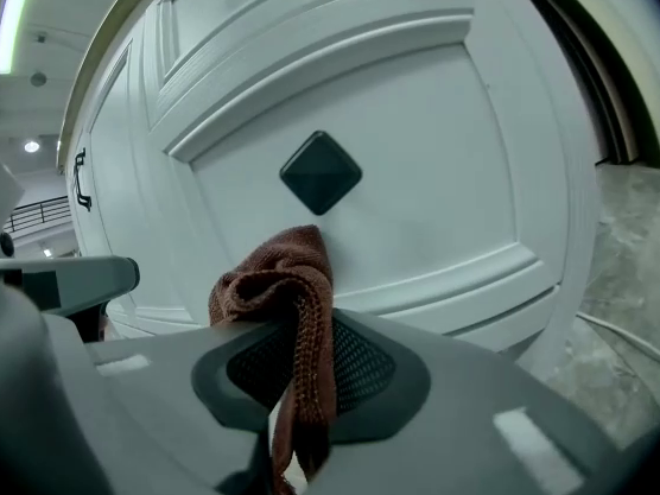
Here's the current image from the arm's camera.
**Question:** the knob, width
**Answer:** About 3.0 cm, judging by the image.

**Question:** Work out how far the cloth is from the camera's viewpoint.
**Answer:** The camera is 9.5 cm from the cloth.

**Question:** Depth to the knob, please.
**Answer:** Approximately 7.9 cm.

